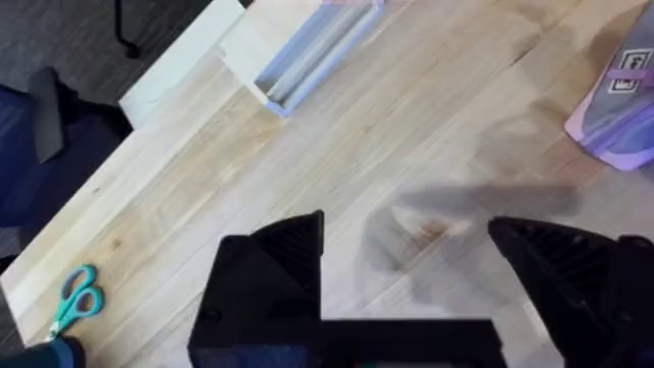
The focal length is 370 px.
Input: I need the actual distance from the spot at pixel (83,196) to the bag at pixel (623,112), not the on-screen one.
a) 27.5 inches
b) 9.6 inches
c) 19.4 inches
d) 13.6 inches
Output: a) 27.5 inches
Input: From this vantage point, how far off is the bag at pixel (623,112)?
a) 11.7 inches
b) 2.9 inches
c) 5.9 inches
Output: a) 11.7 inches
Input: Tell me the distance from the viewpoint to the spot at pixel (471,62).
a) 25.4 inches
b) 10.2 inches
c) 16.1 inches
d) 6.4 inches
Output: c) 16.1 inches
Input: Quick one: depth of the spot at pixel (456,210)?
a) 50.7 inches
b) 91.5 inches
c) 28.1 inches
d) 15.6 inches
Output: d) 15.6 inches
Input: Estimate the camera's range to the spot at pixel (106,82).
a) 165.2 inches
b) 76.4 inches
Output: b) 76.4 inches
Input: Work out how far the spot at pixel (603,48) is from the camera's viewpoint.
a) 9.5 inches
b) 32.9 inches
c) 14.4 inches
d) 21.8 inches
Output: c) 14.4 inches
